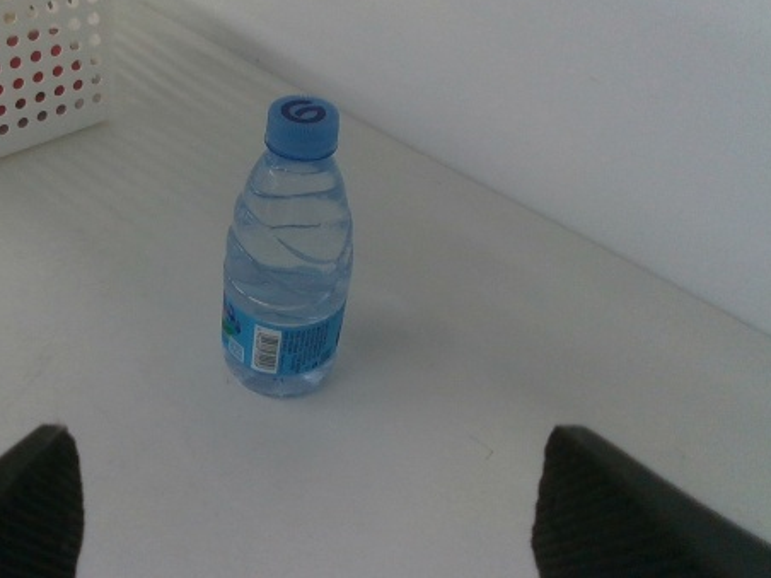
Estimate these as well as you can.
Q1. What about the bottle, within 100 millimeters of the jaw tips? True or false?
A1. False

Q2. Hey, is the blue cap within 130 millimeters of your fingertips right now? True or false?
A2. False

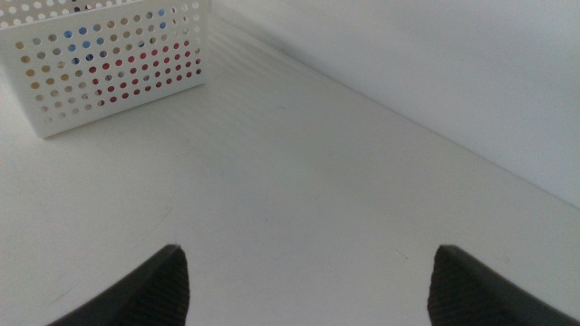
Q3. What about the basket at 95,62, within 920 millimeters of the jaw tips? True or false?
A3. True

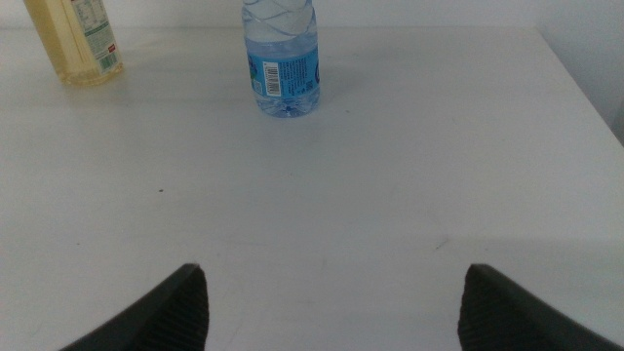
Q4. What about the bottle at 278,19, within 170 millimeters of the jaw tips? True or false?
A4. False

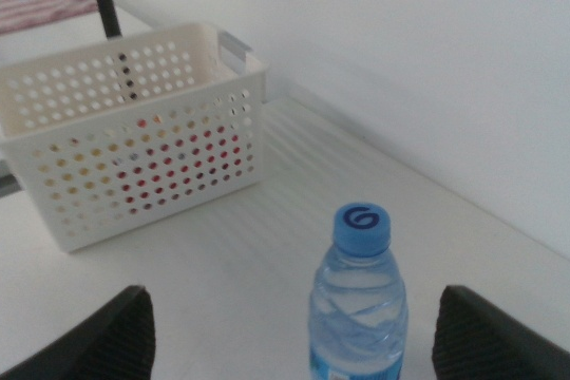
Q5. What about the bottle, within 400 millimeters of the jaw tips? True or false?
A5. True

